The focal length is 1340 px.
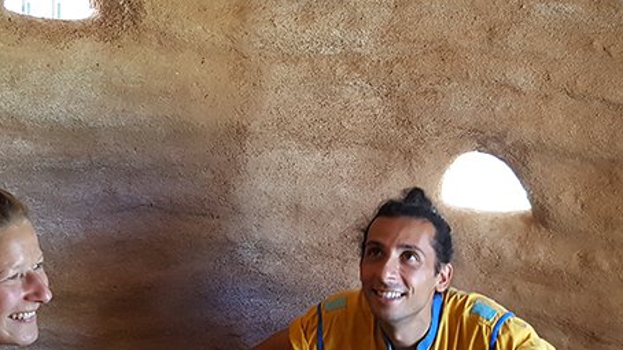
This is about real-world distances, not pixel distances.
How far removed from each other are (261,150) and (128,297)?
1.72ft

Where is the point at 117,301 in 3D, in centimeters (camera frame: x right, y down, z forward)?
(-51, 33, 356)

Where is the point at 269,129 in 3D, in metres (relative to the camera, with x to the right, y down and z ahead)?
(-0.11, -0.12, 3.55)

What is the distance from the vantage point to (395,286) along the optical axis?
2.67 metres

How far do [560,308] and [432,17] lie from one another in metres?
0.82

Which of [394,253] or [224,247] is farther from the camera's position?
[224,247]

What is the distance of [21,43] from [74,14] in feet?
0.83

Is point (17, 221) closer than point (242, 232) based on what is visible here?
Yes

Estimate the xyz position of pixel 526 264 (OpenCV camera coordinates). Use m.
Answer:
(0.56, 0.23, 3.51)

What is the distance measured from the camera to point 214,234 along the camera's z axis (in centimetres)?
358

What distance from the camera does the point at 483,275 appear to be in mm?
3553

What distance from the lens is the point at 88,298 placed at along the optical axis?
139 inches

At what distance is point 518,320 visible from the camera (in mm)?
2698

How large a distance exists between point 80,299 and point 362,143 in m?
0.85

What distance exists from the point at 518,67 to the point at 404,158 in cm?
39

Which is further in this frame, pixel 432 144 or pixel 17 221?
pixel 432 144

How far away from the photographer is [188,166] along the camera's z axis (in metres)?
3.53

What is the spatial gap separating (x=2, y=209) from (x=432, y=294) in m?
0.89

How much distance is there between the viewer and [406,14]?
11.4 ft

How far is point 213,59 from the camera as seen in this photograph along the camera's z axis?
3497 mm

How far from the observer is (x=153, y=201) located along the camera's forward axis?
11.6ft
